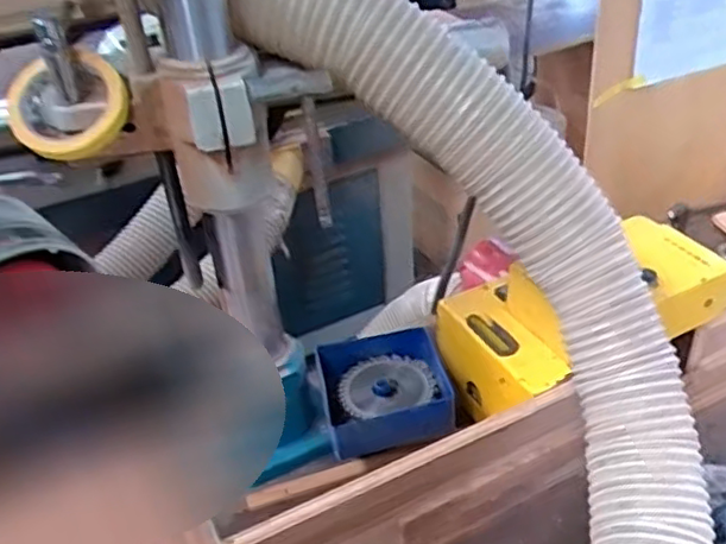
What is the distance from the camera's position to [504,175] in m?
0.687

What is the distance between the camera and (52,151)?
1.973 ft

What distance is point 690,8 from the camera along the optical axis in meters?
1.090

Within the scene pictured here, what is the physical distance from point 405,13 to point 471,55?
7.6cm

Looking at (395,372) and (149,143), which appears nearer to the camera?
(149,143)

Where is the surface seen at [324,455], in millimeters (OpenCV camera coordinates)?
(-46, 223, 878)

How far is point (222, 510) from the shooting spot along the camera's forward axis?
0.844m

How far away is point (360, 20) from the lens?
0.675m

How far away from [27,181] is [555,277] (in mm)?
1009

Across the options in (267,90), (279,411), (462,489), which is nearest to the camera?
(267,90)

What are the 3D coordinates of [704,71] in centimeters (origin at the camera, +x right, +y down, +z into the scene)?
(57.4, -33.7, 118.7)

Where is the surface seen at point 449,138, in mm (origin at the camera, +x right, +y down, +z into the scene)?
(83, -128, 685)

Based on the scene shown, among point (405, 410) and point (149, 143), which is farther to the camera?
point (405, 410)

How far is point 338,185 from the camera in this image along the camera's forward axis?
1.700m

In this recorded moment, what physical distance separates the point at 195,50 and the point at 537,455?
0.547 metres

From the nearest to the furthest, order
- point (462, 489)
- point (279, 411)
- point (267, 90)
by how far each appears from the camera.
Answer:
1. point (267, 90)
2. point (462, 489)
3. point (279, 411)

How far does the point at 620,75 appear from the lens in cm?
111.0

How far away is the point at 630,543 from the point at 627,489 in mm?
46

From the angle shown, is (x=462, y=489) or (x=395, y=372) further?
(x=395, y=372)

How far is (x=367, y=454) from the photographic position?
2.776ft

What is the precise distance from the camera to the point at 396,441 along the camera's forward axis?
2.753 ft

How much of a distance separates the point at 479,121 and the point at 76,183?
0.896 meters

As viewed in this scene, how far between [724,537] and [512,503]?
0.221m
